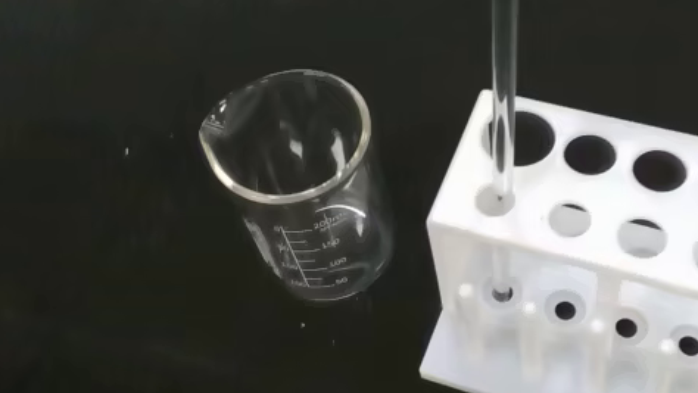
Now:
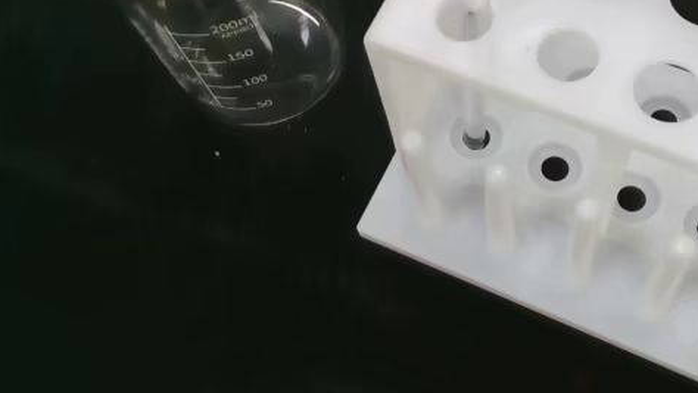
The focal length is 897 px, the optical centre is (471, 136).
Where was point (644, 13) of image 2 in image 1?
[617, 186]
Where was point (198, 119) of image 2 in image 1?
[285, 300]
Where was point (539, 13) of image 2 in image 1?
[546, 193]
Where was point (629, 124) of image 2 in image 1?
[617, 261]
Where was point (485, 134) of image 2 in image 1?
[509, 290]
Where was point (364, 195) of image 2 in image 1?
[421, 345]
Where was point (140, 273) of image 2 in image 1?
out of view
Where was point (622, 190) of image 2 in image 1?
[618, 322]
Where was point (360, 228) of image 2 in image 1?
[421, 371]
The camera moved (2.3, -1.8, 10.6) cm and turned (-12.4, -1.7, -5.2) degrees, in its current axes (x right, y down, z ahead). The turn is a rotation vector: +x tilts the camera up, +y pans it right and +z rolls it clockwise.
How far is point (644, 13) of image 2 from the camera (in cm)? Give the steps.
Match in image 1: (617, 186)
Lens distortion: small
Without the rotation = (617, 186) rotated by (12.4, 1.7, 5.2) degrees = (650, 5)
Shift in y = 5 - 13 = -8 px, too small to triangulate
Estimated depth ≈ 24.3 cm
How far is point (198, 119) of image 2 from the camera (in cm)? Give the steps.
Match in image 1: (285, 300)
Lens distortion: small
Without the rotation = (285, 300) rotated by (12.4, 1.7, 5.2) degrees = (310, 88)
Shift in x = 310 - 198 = 112 px
Pixels from centre = 310 - 471 = -161 px
Depth = (focal length × move right - pixels from centre × move ahead) / shift = (897 × 2.3 - (-161) × 10.6) / 112 = (2063.1 - (-1706.6)) / 112 = 3769.7 / 112 = 33.7 cm
